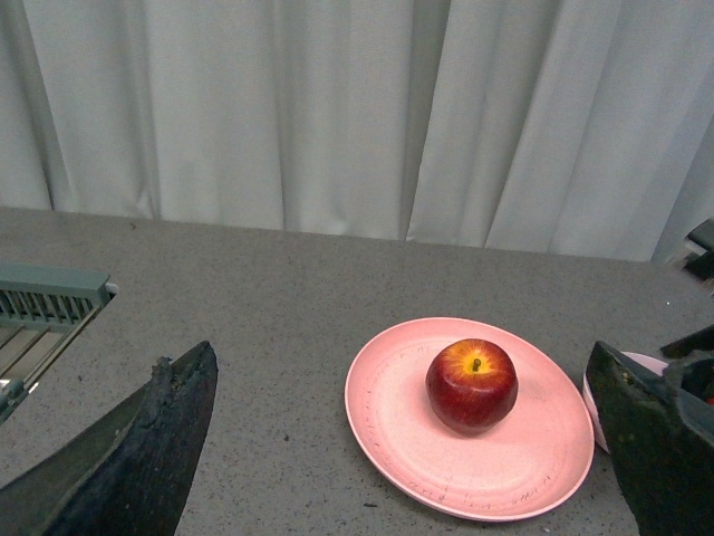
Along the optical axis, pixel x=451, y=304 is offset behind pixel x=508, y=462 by 20.0 cm.
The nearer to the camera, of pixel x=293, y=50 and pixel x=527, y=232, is pixel x=293, y=50.
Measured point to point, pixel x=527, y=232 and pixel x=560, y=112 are 18.8 cm apart.
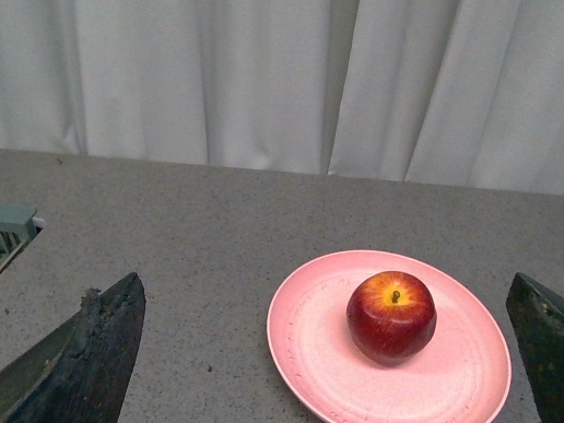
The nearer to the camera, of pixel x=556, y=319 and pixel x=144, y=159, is pixel x=556, y=319.
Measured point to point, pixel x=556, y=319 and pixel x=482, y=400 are 34.7 cm apart.
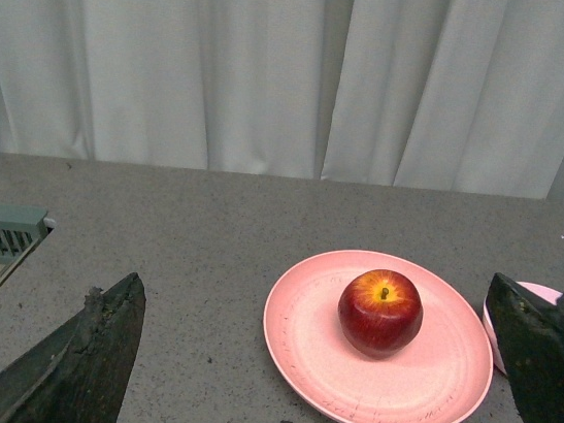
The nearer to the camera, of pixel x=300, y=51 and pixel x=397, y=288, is pixel x=397, y=288.
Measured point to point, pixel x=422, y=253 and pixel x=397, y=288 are 19.7 cm apart.
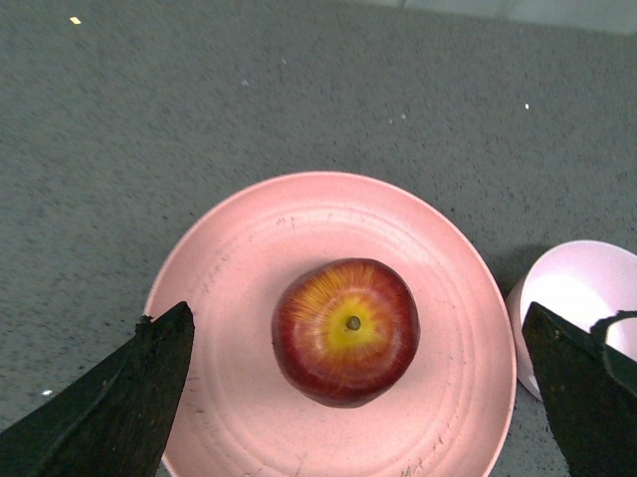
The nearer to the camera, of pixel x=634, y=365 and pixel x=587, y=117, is pixel x=634, y=365.
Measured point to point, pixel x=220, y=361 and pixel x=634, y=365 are 21.3 cm apart.
